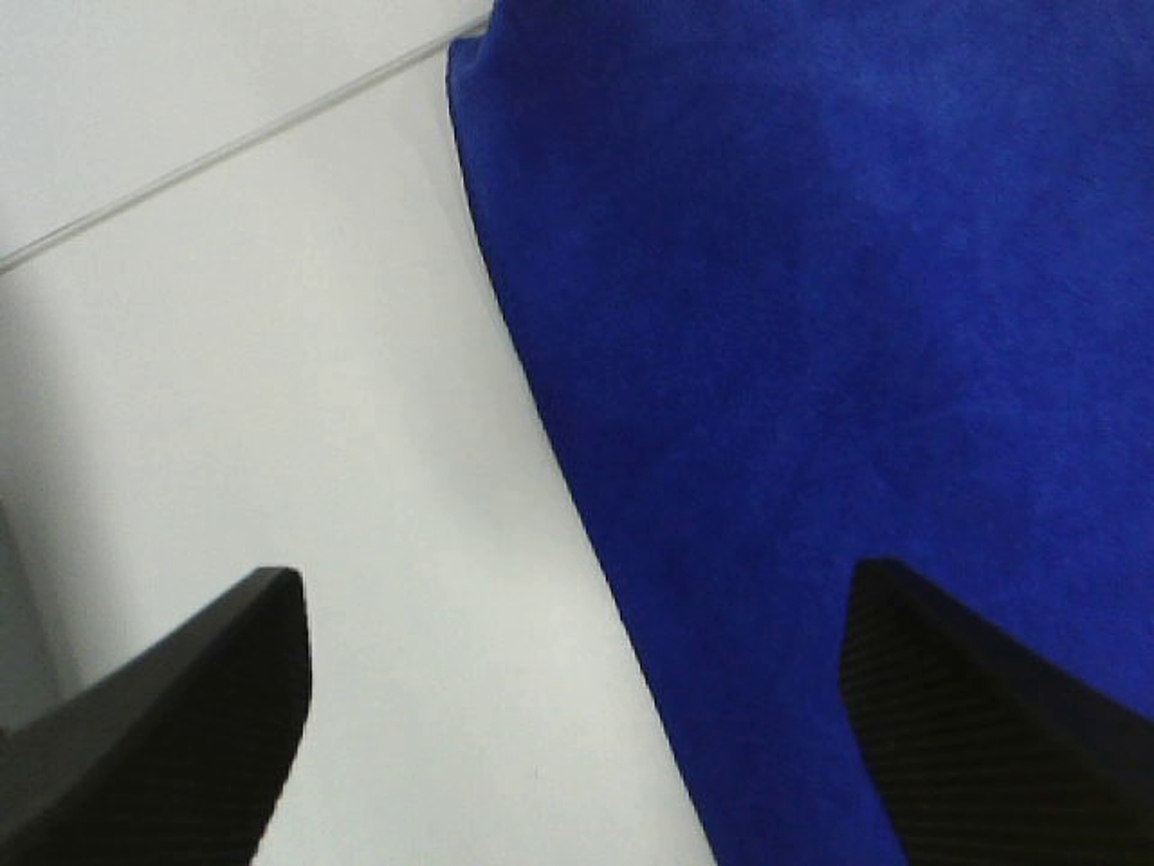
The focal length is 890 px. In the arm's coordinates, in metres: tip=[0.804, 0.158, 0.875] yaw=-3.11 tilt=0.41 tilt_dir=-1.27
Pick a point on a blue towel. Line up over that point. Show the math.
Blue towel: at (819, 251)
Going straight down, the gripper lands at: (617, 514)
Offset right in the picture ≈ 0.059 m
Offset up in the picture ≈ 0.080 m
Picture right, in the arm's axes = (cos(yaw), sin(yaw)) = (cos(-3.11), sin(-3.11)) = (-1.000, -0.032)
Picture up, in the arm's axes = (-sin(yaw), cos(yaw)) = (0.032, -1.000)
Move = offset right * picture right + offset up * picture up = 0.059 * (-1.000, -0.032) + 0.080 * (0.032, -1.000) = (-0.056, -0.082) m
Goal = tip + move = (0.804, 0.158) + (-0.056, -0.082) = (0.748, 0.076) m
Distance to move = sqrt((-0.056)^2 + (-0.082)^2) = 0.099 m
Lined up already (within 0.02 m)? 0.099 >= 0.02, so no
